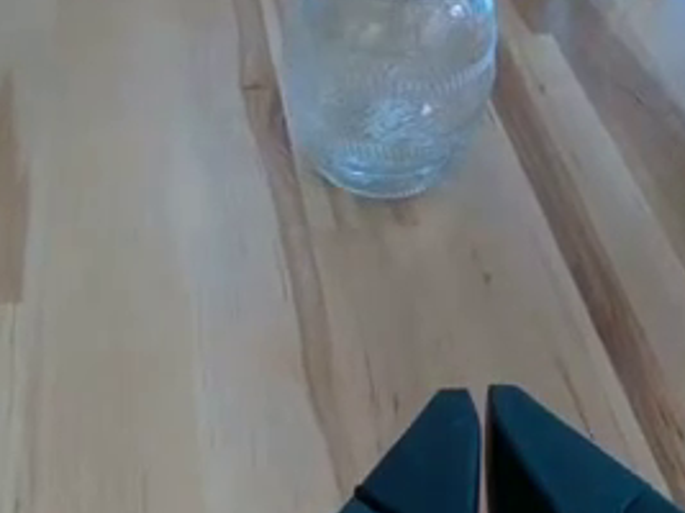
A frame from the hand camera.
Determine whether the spot at pixel (34, 93) is positioned at a distance of less than 800 mm from the camera.
yes
Find the distance between the spot at pixel (11, 262) and the camera. Answer in mm.
278 mm
How much deeper does the spot at pixel (627, 80) sit in the image than the spot at pixel (370, 3) (mm)?
96 mm
How far back from the lens is the spot at pixel (144, 442) (mm)?
238 mm
